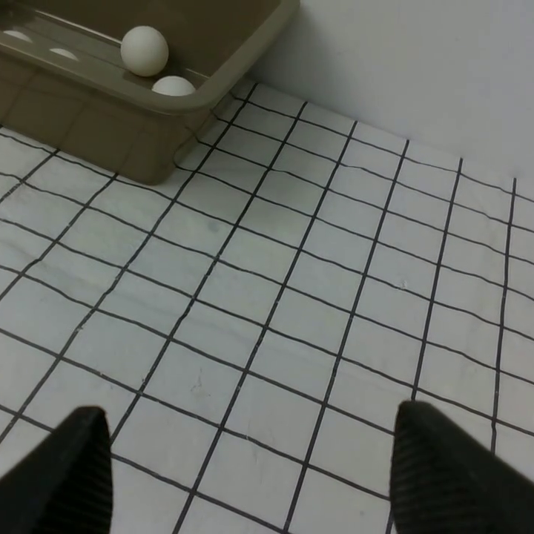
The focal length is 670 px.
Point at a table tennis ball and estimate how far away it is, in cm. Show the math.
Location: (143, 41)
Endpoints: (120, 51), (167, 51)
Size in pixels = 167 - 120 = 47 px
Actual size ≈ 4.0 cm
Distance from the camera = focal length × actual size / size in pixels = 670 × 4.0 / 47 = 57.0 cm
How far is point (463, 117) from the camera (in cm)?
56.5
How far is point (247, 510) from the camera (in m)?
0.33
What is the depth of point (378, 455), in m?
0.36
